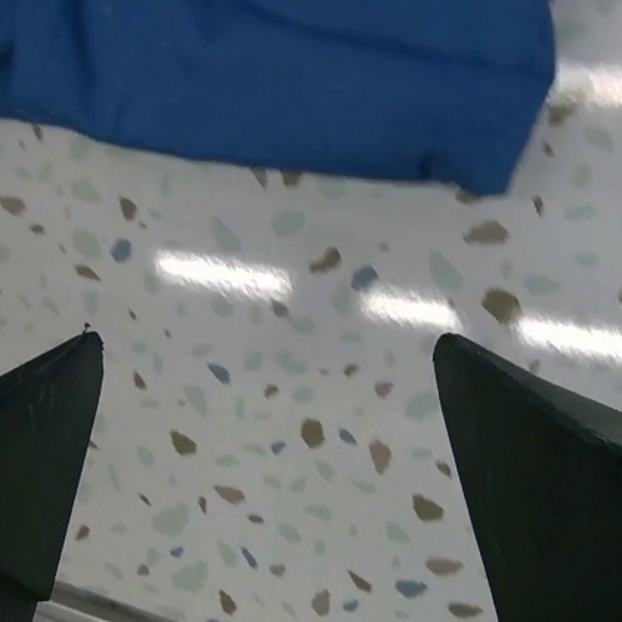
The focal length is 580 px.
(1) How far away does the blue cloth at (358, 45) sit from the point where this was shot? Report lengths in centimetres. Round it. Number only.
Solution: 24
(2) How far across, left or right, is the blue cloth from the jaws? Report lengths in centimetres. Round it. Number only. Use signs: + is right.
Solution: 4
